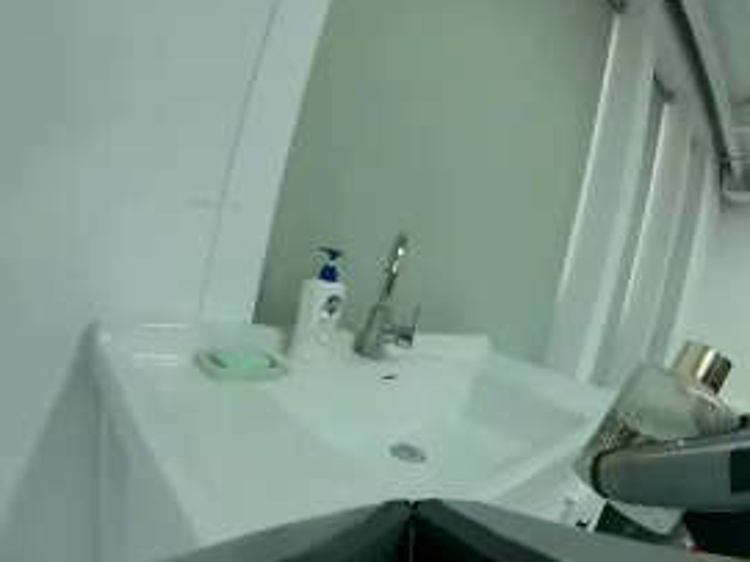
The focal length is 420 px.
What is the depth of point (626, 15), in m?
1.89
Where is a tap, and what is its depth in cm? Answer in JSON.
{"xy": [372, 344], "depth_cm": 86.5}
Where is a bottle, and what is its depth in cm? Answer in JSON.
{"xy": [322, 294], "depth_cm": 71.6}
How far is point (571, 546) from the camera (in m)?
0.08
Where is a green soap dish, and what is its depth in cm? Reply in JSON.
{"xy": [222, 364], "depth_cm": 59.5}
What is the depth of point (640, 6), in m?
1.85
